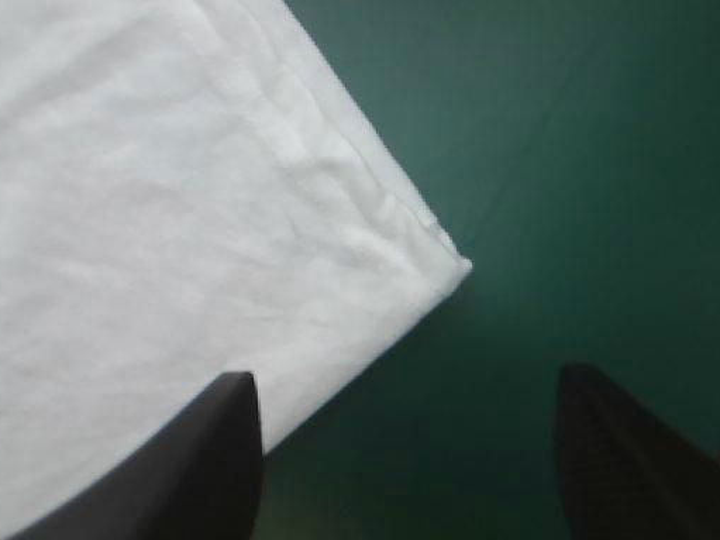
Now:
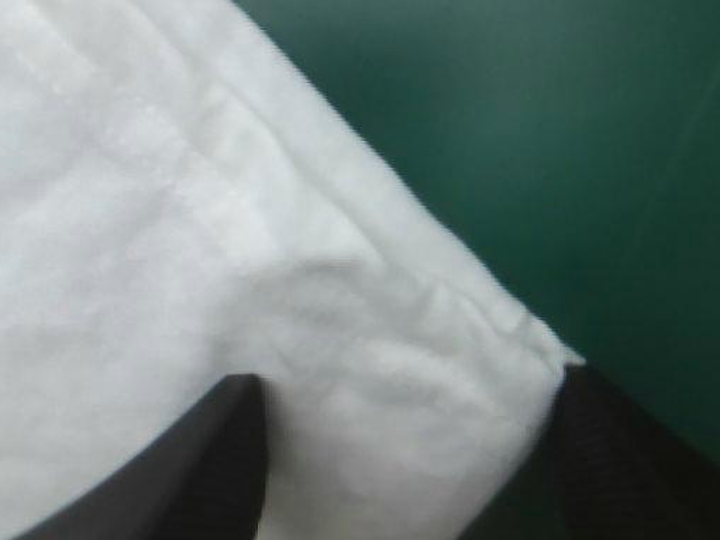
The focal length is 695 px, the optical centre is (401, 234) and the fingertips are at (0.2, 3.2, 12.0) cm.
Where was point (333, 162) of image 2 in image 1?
[341, 115]
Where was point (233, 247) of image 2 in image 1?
[279, 150]
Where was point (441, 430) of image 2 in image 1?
[379, 284]
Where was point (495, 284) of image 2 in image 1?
[420, 199]
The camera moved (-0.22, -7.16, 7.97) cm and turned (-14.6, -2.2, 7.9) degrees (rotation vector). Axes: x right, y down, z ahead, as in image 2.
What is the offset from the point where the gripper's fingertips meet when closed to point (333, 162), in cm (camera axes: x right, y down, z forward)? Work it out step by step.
In image 1: (341, 115)
Lens distortion: small
With the camera's turn undone = (341, 115) rotated by (14.6, 2.2, -7.9) degrees = (334, -70)
Shift in y = -70 − 162 = -232 px
Pixels from centre = -70 − 234 = -304 px
Depth = (focal length × move down − pixels from centre × move ahead) / shift = (695 × (-7.16) − (-304) × 7.97) / (-232) = (-4976.2 − (-2422.88)) / (-232) = -2553.32 / (-232) = 11.0 cm
Right of the camera = (x − centre x) × depth / focal length = (333 − 401) × 11.0 / 695 = -1.1 cm
Down from the camera = (y − centre y) × depth / focal length = (162 − 234) × 11.0 / 695 = -1.1 cm
Offset = (right, down, depth) − fingertips = (-1.1, -1.1, 11.0) − (0.2, 3.2, 12.0) = (-1.3, -4.3, -1.0) cm
Is that point where the fingertips would close? no
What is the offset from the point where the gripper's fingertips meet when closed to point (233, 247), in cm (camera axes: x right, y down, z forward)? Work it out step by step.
In image 1: (279, 150)
Lens distortion: small
With the camera's turn undone = (279, 150) rotated by (14.6, 2.2, -7.9) degrees = (276, -20)
Shift in y = -20 − 247 = -267 px
Pixels from centre = -20 − 234 = -254 px
Depth = (focal length × move down − pixels from centre × move ahead) / shift = (695 × (-7.16) − (-254) × 7.97) / (-267) = (-4976.2 − (-2024.38)) / (-267) = -2951.82 / (-267) = 11.1 cm
Right of the camera = (x − centre x) × depth / focal length = (233 − 401) × 11.1 / 695 = -2.7 cm
Down from the camera = (y − centre y) × depth / focal length = (247 − 234) × 11.1 / 695 = 0.2 cm
Offset = (right, down, depth) − fingertips = (-2.7, 0.2, 11.1) − (0.2, 3.2, 12.0) = (-2.9, -3.0, -0.9) cm
Is that point where the fingertips would close? no
